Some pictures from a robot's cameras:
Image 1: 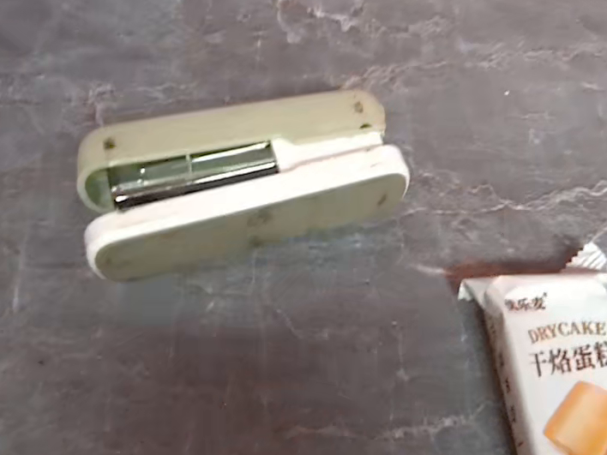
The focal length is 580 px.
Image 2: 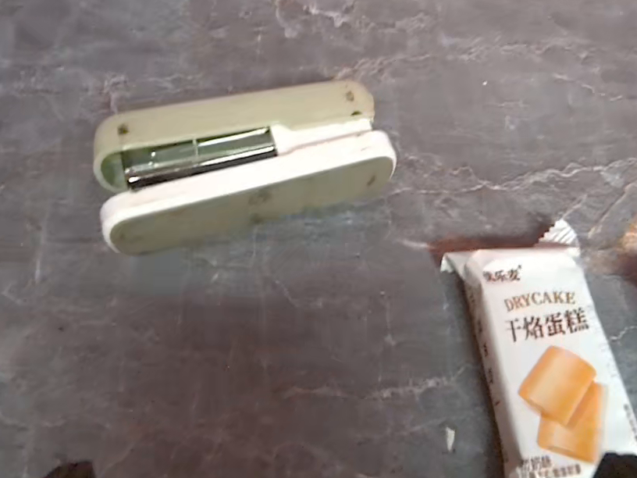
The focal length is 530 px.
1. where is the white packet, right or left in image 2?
right
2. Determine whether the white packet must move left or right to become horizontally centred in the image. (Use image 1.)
left
